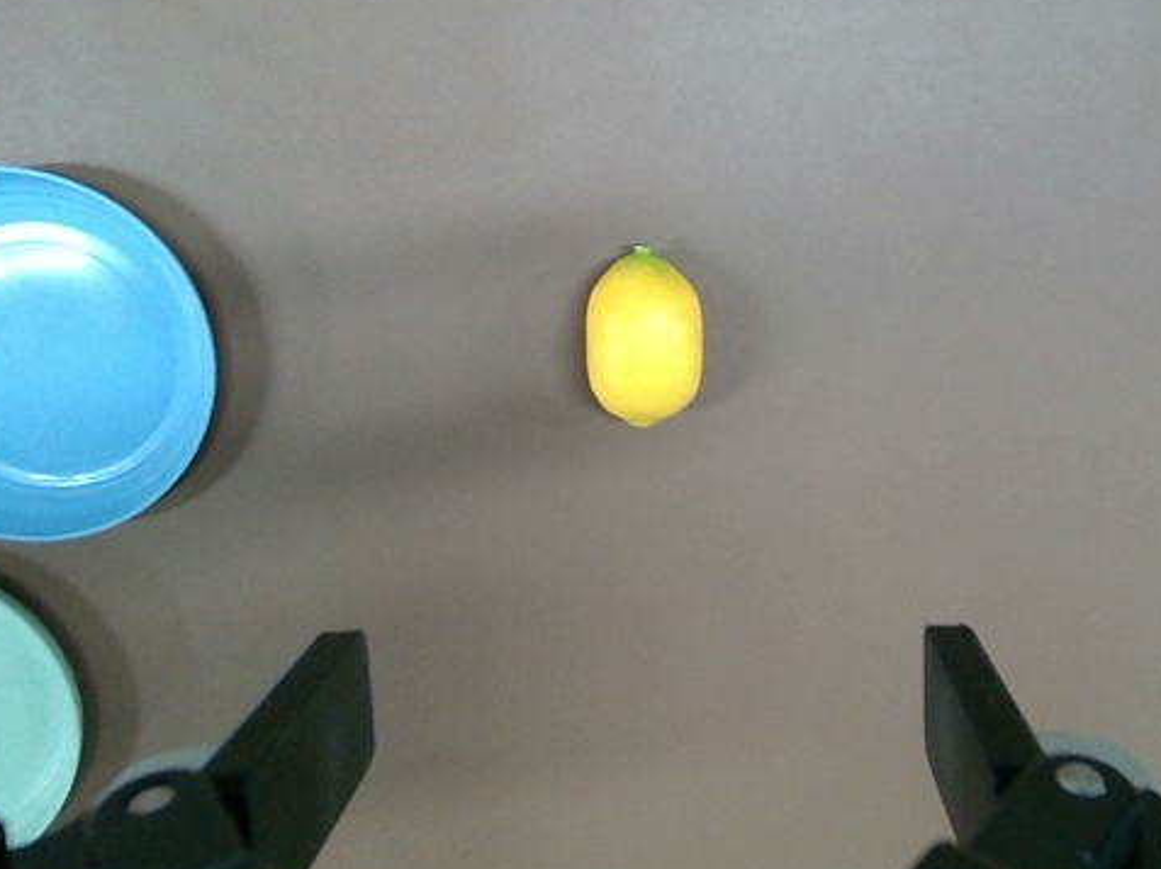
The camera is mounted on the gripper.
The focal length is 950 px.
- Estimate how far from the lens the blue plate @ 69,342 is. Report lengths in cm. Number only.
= 49.9
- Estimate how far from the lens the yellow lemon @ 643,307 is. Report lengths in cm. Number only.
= 46.2
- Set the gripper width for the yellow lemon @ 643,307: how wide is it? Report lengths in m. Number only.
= 0.057
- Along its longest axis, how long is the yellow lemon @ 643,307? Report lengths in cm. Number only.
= 9.2
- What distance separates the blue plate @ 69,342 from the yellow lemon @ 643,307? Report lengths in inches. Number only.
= 12.3
